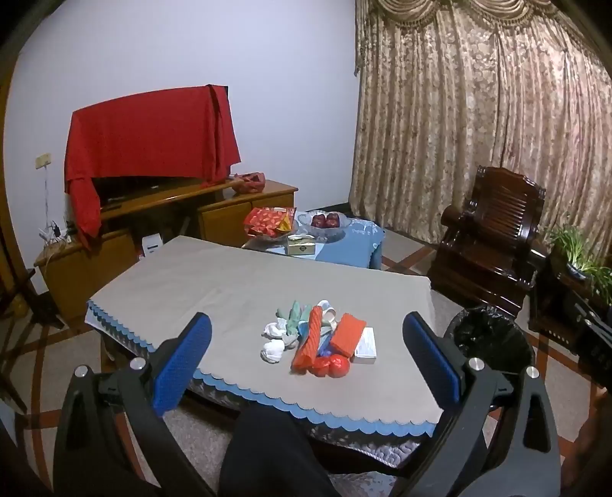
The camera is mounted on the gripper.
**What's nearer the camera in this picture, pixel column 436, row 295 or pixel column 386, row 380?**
pixel column 386, row 380

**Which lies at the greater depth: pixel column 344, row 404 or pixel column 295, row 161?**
pixel column 295, row 161

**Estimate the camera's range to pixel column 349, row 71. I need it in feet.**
7.1 feet

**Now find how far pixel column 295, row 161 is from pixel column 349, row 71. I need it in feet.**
4.5 feet

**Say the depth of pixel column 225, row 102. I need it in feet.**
4.1 feet

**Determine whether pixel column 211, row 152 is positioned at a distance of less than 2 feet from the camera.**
nope

